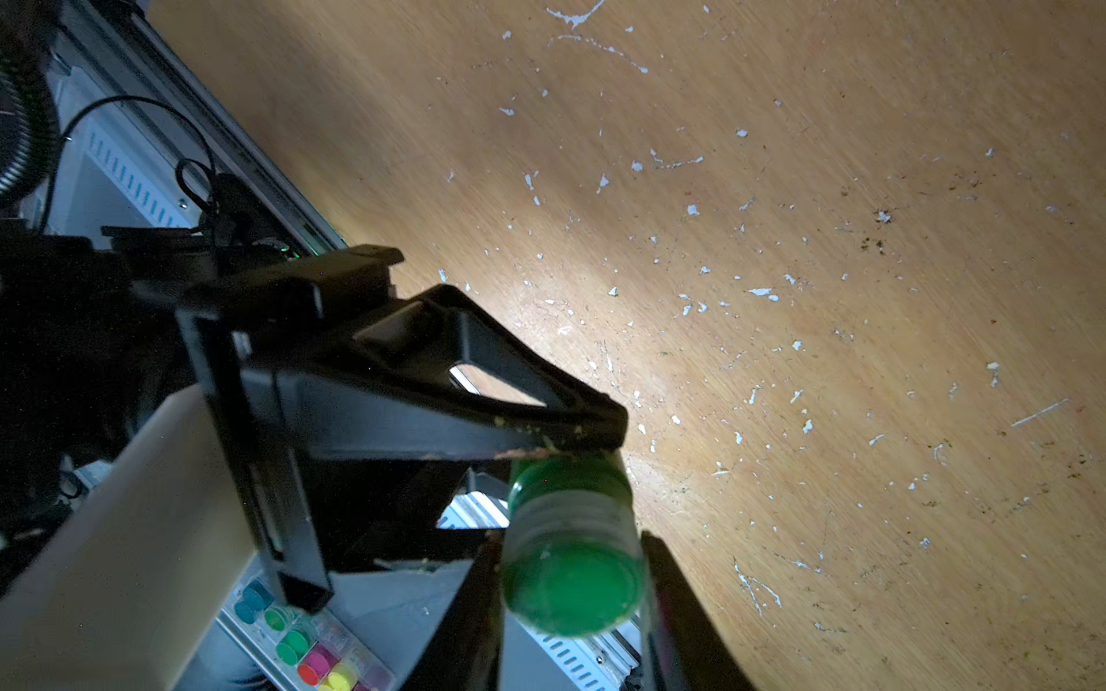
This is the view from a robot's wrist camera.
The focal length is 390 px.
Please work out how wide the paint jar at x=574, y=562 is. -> 2.9 cm
